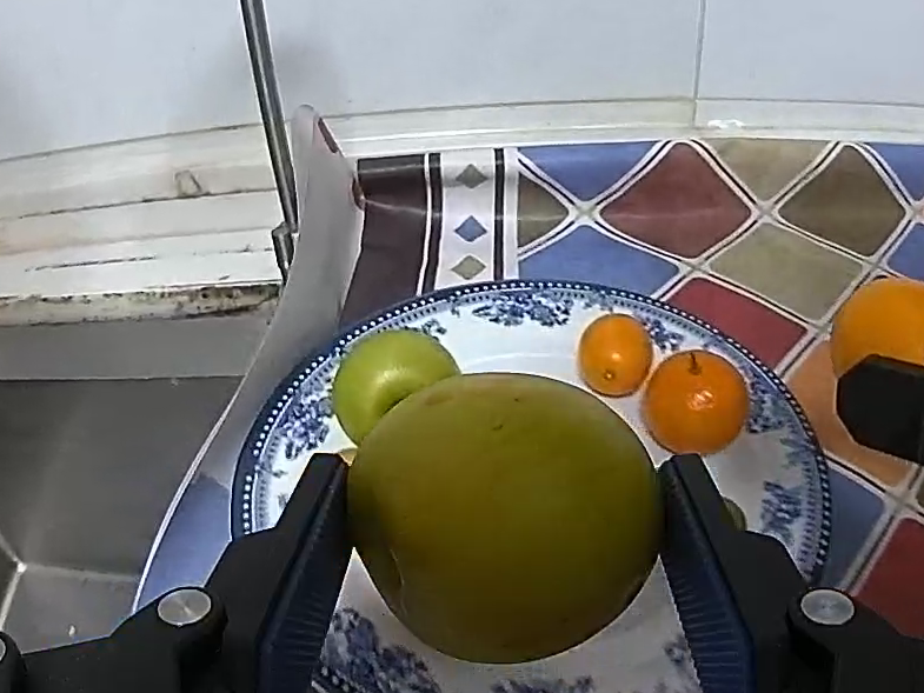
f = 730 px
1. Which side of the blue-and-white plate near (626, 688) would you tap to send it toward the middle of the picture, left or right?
right
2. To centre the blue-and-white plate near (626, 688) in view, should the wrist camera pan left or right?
right
